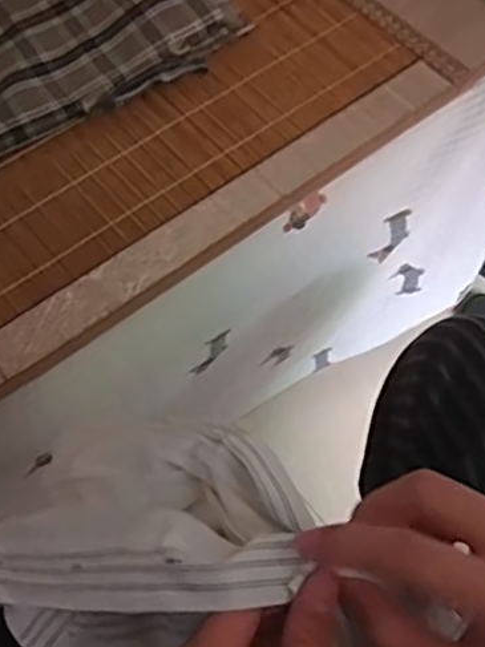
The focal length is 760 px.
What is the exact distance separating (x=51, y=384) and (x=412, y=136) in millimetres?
440

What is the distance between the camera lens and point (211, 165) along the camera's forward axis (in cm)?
74.6

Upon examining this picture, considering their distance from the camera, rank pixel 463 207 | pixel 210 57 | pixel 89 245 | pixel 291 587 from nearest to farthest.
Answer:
pixel 291 587 → pixel 89 245 → pixel 210 57 → pixel 463 207

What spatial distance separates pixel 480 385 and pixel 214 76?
427 mm

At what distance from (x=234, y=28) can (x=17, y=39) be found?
0.228 m

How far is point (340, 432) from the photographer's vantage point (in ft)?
3.548

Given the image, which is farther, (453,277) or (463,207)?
(453,277)

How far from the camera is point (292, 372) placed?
41.77 inches

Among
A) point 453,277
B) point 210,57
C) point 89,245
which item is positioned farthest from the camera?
point 453,277

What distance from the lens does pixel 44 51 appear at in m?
0.779

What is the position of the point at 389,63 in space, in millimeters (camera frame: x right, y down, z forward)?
(155, -275, 821)

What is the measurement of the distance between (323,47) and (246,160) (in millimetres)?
177

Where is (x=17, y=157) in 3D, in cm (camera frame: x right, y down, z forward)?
(-21.9, -16.1, 73.5)

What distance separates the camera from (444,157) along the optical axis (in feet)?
2.734

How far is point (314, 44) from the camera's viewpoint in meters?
0.831

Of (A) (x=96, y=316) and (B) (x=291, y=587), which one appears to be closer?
(B) (x=291, y=587)

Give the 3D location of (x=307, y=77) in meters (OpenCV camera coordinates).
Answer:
(0.067, -0.255, 0.804)

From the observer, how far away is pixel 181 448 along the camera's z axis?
1.220 ft

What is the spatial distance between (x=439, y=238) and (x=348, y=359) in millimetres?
216

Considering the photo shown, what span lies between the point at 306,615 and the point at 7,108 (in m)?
0.600

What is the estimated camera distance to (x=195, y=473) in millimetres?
365

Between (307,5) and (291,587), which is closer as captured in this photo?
(291,587)

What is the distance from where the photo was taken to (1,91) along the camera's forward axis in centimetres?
75.2
